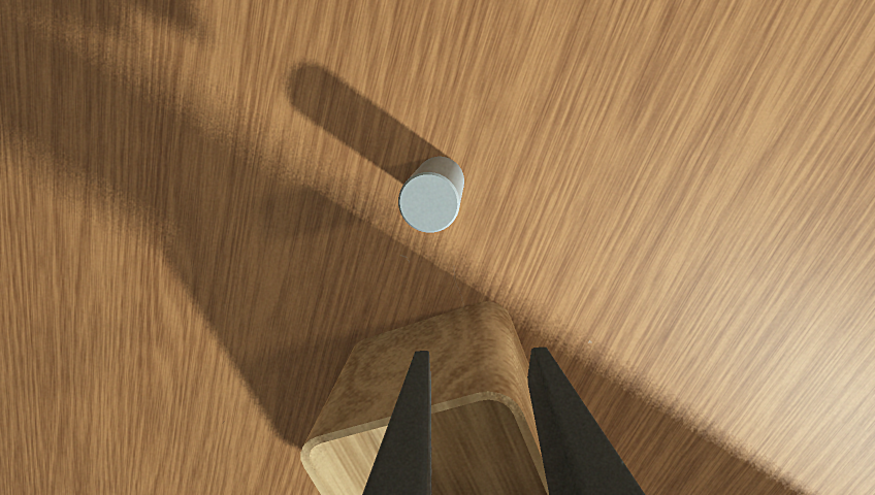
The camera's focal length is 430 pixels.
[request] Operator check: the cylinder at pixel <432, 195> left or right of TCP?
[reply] Pretty sure it's left.
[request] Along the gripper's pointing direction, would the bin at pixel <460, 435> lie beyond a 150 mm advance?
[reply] no
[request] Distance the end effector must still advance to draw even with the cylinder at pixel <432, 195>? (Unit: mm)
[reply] Close to 77 mm.
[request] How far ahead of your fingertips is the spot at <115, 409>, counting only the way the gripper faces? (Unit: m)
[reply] Around 0.104 m forward.
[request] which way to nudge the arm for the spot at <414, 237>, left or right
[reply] Left!
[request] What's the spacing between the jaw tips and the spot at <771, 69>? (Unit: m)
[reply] It's 0.196 m.
